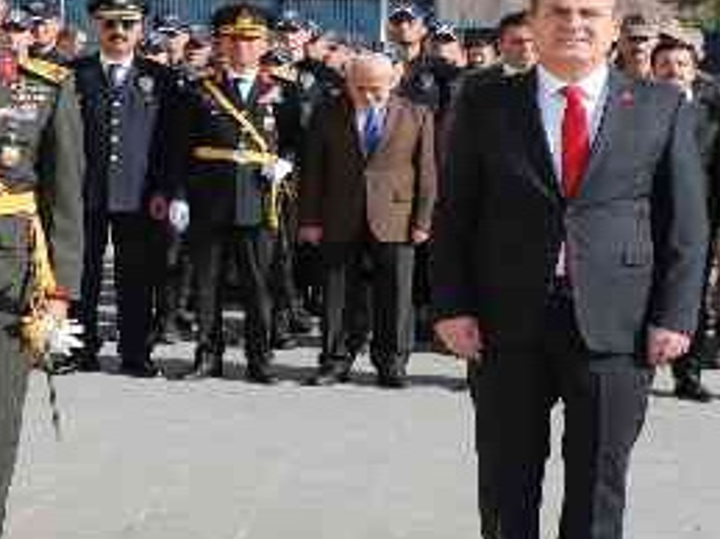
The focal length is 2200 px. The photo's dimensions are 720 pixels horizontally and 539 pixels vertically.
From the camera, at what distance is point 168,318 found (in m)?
14.0

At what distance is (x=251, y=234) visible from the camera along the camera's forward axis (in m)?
11.9

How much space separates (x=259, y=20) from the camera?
39.5ft

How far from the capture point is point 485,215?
623cm

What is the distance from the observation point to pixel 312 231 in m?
12.2

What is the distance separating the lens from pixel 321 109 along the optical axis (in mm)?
12239

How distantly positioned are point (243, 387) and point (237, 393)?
0.25 metres

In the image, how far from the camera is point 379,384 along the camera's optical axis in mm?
11825

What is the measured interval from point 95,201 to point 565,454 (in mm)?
6367

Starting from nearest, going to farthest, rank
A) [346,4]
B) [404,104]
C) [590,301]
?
[590,301] < [404,104] < [346,4]

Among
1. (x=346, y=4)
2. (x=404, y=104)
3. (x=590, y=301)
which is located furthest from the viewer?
(x=346, y=4)

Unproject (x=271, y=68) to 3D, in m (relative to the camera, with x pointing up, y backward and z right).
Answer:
(1.14, -12.48, -0.50)

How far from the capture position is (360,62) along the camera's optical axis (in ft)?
40.1

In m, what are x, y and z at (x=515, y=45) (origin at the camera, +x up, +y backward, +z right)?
(1.28, -12.76, 0.89)

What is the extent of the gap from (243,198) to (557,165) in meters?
5.86

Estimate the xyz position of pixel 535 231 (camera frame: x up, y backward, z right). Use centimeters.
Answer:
(10, -612, 48)

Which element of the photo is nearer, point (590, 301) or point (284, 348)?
point (590, 301)

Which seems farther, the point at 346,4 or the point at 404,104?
the point at 346,4

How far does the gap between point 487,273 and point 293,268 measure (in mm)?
8520

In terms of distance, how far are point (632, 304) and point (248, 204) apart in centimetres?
587

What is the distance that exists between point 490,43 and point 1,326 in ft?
31.8

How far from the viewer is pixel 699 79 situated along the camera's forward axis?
12.7 m
